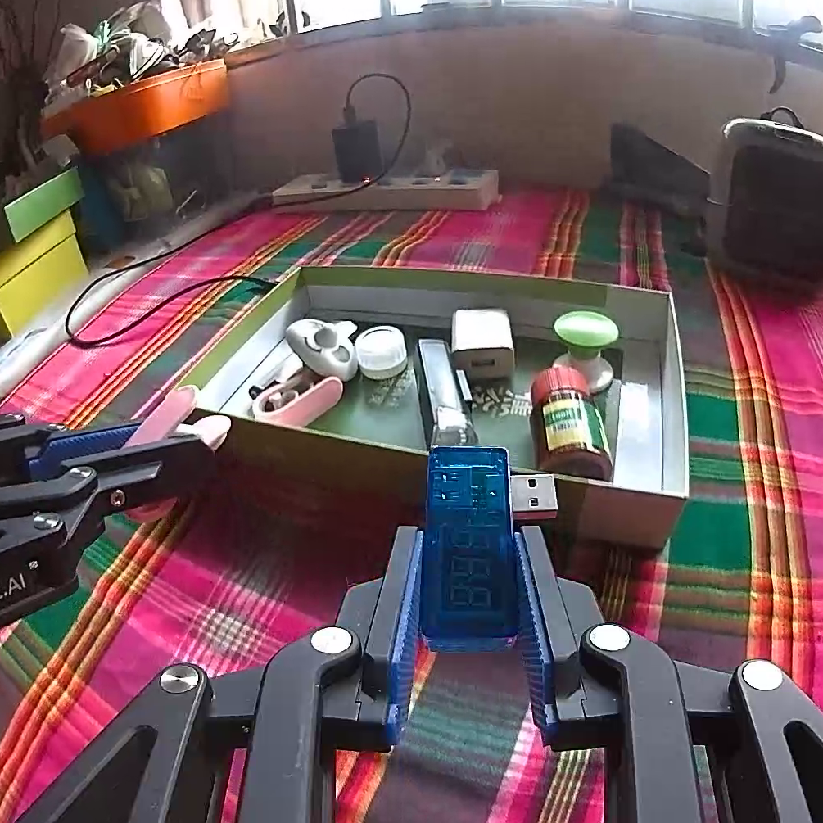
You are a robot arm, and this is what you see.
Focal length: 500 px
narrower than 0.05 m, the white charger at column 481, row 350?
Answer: Yes.
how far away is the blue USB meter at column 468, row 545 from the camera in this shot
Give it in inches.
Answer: From where the picture was taken, the blue USB meter at column 468, row 545 is about 5 in away.
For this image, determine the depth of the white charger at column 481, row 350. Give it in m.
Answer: Looking through the camera, the white charger at column 481, row 350 is about 0.26 m away.
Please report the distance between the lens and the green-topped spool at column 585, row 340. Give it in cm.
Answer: Along the camera's viewing axis, the green-topped spool at column 585, row 340 is 24 cm out.
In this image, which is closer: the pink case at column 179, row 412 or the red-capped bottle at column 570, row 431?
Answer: Checking the pink case at column 179, row 412 against the red-capped bottle at column 570, row 431, the one with less depth is the pink case.
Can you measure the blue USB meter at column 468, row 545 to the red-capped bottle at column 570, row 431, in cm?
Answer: In the real scene, the blue USB meter at column 468, row 545 and the red-capped bottle at column 570, row 431 are separated by 9 cm, point to point.
